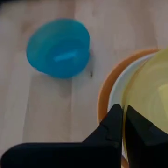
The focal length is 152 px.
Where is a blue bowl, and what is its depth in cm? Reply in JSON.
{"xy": [58, 46], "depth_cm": 32.8}
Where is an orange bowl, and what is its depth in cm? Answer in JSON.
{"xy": [105, 91], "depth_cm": 20.2}
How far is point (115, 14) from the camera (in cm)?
35.4
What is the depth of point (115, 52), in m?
0.312
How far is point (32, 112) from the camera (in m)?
0.282
